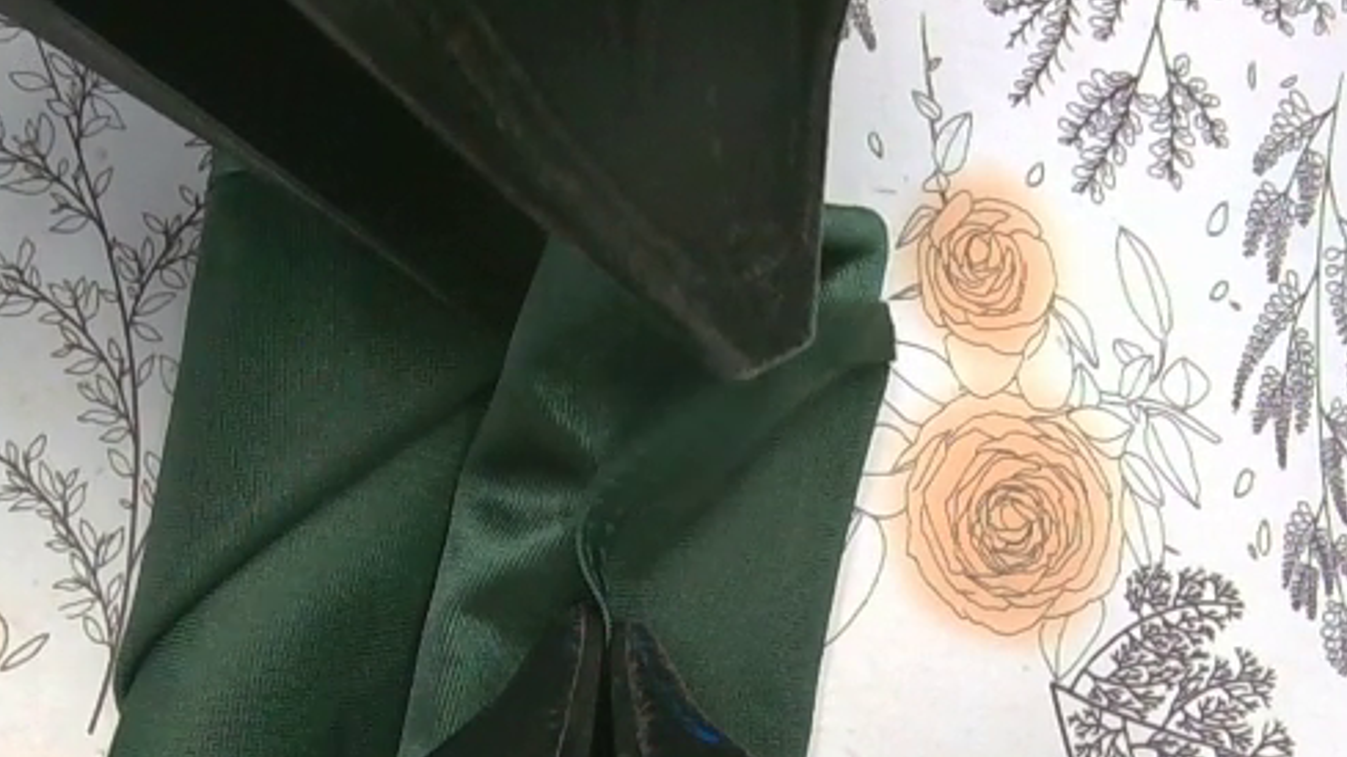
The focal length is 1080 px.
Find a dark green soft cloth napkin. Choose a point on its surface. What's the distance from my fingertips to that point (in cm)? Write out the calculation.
Where the fingertips would meet: at (604, 642), depth ≈ 14.9 cm
Dark green soft cloth napkin: at (395, 485), depth ≈ 15.3 cm
Forward = object depth - fingertip depth = 15.3 - 14.9 = 0.4 cm
Right of the fingertips ≈ -3.0 cm
Down from the fingertips ≈ -2.2 cm
Straight-line distance = sqrt(forward^2 + right^2 + down^2) = sqrt(0.4^2 + (-3.0)^2 + (-2.2)^2) = 3.7 cm
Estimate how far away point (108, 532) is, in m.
0.150
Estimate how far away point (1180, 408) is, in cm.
18.8
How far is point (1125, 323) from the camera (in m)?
0.187
